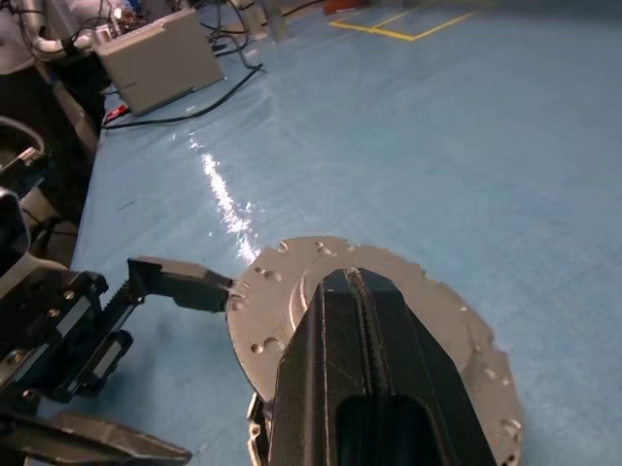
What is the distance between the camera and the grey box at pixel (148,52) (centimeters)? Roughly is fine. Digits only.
56

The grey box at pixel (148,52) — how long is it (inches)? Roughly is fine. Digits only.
6

